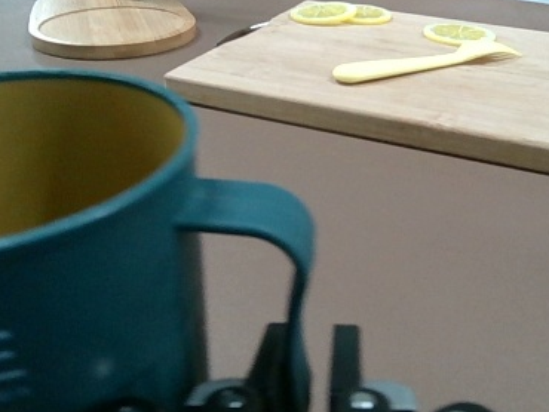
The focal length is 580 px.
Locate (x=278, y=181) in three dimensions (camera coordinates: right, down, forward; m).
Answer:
(0.003, -0.013, 0.296)

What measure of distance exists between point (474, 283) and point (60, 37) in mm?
393

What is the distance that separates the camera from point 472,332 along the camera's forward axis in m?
0.20

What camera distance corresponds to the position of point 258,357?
0.15 metres

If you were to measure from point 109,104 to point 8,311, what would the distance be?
61mm

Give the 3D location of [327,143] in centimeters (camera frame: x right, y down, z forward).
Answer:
(3.1, -3.7, 33.3)

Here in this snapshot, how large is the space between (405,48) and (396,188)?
186mm

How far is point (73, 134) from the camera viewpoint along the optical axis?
0.14 m

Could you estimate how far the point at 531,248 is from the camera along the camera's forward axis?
0.793 feet

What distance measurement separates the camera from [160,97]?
0.413ft

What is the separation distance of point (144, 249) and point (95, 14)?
19.59 inches

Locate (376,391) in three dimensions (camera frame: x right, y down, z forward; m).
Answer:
(0.022, 0.041, 0.127)

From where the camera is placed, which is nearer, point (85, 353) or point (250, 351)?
point (85, 353)

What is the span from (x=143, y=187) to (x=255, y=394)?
0.06 meters

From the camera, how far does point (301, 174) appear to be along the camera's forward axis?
0.30 meters

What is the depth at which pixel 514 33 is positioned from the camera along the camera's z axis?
1.509ft

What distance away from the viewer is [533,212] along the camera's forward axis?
26.5 cm

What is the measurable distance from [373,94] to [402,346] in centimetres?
19.3

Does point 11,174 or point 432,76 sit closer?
point 11,174

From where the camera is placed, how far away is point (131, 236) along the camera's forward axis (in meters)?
0.10

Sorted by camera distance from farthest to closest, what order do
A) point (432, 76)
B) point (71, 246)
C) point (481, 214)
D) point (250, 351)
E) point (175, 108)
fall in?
point (432, 76)
point (481, 214)
point (250, 351)
point (175, 108)
point (71, 246)

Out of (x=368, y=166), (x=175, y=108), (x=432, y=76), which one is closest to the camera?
(x=175, y=108)

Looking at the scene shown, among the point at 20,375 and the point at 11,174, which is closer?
the point at 20,375
